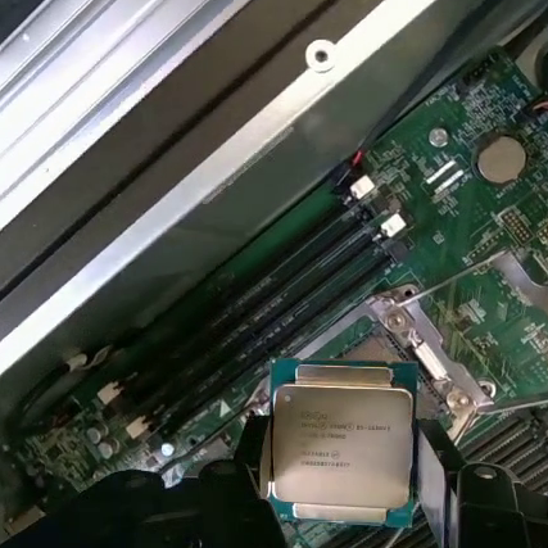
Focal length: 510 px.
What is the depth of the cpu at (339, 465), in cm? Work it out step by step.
Real size ≈ 4.3 cm
Edges: (338, 522), (343, 363)
Apparent size = √((343 − 338)² + (522 − 363)²) = 159 px
Depth = focal length × real size ÷ apparent size = 510 × 4.3 ÷ 159 = 13.8 cm
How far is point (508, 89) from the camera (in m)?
0.22
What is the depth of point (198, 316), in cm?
23.9
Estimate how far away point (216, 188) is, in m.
0.08
